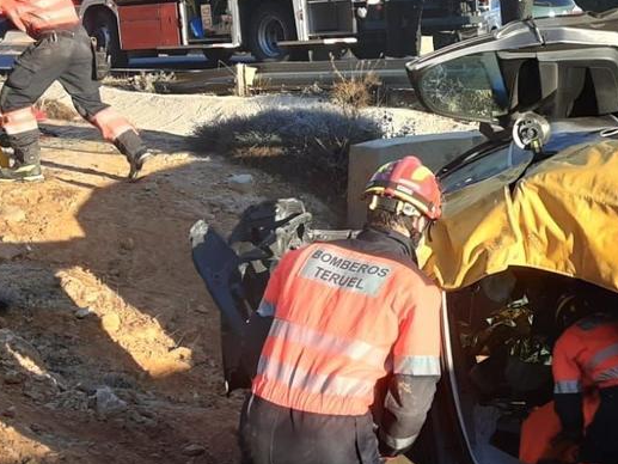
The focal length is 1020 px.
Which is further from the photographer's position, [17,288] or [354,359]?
[17,288]

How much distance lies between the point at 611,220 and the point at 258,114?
228 inches

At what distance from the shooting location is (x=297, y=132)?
7875 millimetres

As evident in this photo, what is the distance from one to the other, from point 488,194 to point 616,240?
0.46m

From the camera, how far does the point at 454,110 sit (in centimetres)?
408

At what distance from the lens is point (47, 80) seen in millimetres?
6661

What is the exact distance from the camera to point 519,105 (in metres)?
3.88

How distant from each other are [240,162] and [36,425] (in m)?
4.22

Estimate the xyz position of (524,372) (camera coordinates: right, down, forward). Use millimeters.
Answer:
(848, 555, 3959)

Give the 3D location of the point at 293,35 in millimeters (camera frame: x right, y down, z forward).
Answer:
(-196, -2664, 13917)

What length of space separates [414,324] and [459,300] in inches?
42.4

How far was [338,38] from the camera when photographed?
13.3 m

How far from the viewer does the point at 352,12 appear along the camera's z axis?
13.2m

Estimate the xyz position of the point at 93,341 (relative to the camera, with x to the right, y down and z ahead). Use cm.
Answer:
(-104, 54, 517)

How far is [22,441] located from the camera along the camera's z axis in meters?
3.63

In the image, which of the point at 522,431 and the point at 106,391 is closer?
the point at 522,431

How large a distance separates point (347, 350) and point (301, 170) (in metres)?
4.97

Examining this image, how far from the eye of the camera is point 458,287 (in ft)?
9.95

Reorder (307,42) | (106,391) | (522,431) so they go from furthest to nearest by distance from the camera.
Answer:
(307,42) → (106,391) → (522,431)

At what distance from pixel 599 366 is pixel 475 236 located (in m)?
0.55

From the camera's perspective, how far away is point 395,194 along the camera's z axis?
287cm

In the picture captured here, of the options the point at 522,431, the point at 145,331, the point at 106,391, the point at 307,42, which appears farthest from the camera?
the point at 307,42

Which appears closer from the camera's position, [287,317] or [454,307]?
[287,317]
